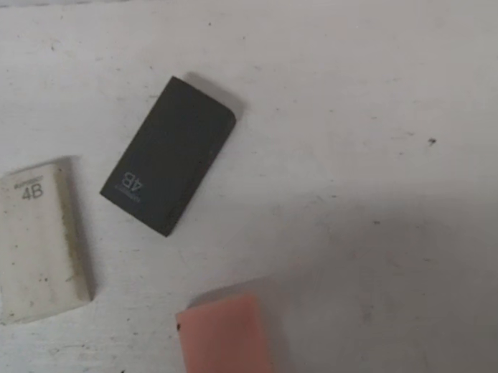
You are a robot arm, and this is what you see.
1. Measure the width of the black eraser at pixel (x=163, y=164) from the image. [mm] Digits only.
26
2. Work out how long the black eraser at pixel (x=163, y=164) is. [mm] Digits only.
44
